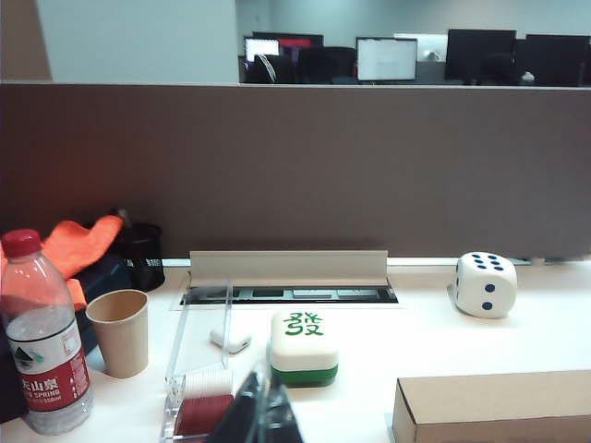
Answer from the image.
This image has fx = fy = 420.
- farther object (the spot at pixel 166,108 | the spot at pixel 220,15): The spot at pixel 220,15.
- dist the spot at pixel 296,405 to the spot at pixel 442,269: 449 mm.
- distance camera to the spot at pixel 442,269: 827 mm.
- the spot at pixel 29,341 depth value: 410 mm.
